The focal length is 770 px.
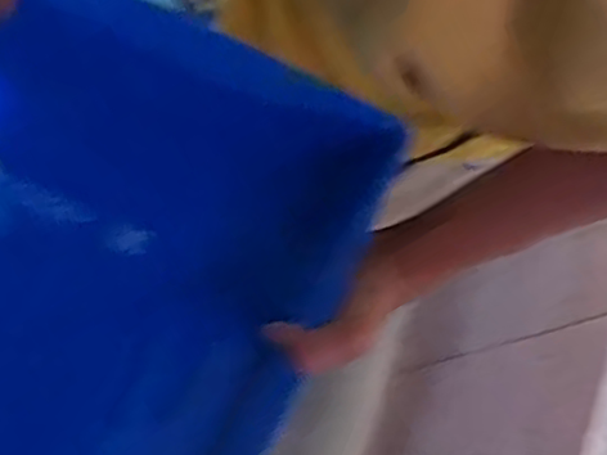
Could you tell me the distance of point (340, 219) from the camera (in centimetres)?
45.1

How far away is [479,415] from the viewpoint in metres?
1.29

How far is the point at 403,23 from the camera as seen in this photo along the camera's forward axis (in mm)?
378

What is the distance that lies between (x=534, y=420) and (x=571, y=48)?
0.86m

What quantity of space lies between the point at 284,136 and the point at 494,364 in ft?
2.94

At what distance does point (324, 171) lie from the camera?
1.504 feet

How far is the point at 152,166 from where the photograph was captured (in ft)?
1.51

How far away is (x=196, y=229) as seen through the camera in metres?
0.46

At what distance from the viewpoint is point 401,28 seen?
382 millimetres

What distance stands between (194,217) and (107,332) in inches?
3.35

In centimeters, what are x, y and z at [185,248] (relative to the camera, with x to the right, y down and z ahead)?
(-7.0, 1.3, 45.2)

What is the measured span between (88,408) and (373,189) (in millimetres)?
203

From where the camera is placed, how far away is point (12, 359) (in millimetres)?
421

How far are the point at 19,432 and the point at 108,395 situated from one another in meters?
0.05

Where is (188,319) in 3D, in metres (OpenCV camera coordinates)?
(-0.066, 0.053, 0.440)

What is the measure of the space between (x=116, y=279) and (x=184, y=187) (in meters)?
0.07

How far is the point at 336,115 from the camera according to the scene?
0.46 m

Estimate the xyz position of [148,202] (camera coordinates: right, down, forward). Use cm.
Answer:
(-9.3, -1.5, 45.8)
